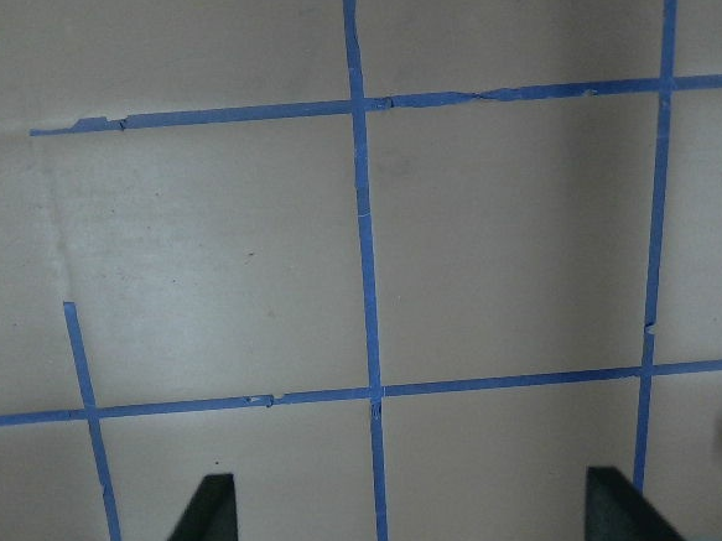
Operator: Which sits closer to the camera, the spot at pixel (338, 197) or the spot at pixel (567, 476), in this frame?
Robot: spot at pixel (338, 197)
Operator: Camera-to-spot at pixel (295, 86) range? (Unit: mm) Leave out the unit.
Robot: 435
Operator: So is the spot at pixel (47, 204) further from the camera than 210 mm, would you say? Answer yes or no.
Robot: yes
Operator: Range to the spot at pixel (214, 295)? (Unit: mm) Leave out the unit.
Robot: 477
Operator: how far away is the spot at pixel (545, 360) from the spot at pixel (295, 86)
(Unit: mm) Leave out the unit.
Robot: 312
